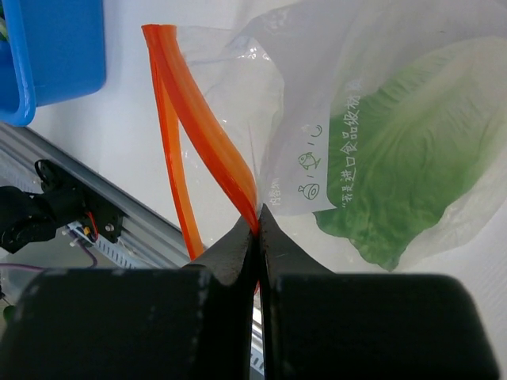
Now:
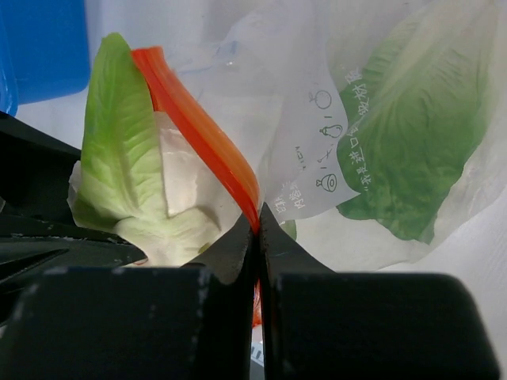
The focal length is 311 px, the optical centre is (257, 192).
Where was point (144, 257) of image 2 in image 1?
hidden
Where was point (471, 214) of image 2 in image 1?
[449, 249]
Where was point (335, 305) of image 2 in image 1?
on the gripper
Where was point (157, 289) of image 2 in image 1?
on the gripper
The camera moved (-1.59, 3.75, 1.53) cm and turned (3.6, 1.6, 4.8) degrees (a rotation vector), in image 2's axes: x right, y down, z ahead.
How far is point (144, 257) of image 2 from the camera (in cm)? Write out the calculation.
Match in image 1: hidden, so can't triangulate
Depth by eye ≈ 16.0 cm
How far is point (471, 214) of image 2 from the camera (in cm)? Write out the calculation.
Match in image 1: (449, 249)
Lens distortion: small
Corrected for the turn = (449, 249) rotated by (-3.6, -1.6, -4.8) degrees = (444, 252)
Parallax in y = 252 - 214 = 38 px
Pixels from centre = 252 - 192 = 60 px
Depth = (focal length × move down - pixels from centre × move ahead) / parallax = (311 × 3.75 - 60 × 1.53) / 38 = (1166.25 - 91.8) / 38 = 1074.45 / 38 = 28.3 cm
